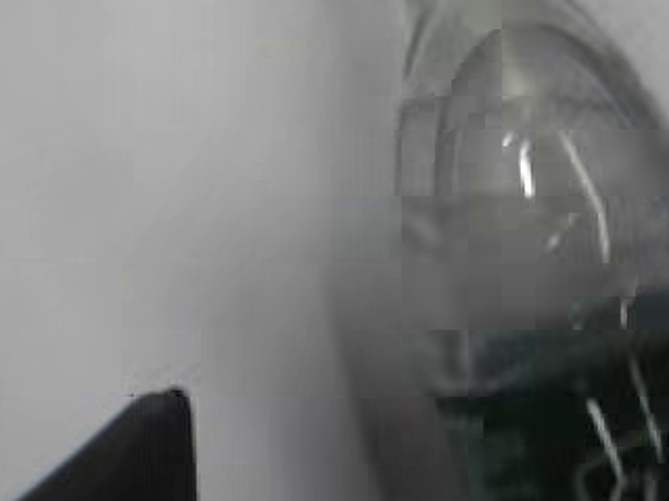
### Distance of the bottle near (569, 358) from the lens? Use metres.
0.178 metres

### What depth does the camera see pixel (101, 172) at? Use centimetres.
22.4 centimetres

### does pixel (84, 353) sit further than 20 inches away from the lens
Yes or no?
No

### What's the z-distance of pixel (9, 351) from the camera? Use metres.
0.227 metres

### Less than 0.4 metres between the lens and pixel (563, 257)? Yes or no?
Yes

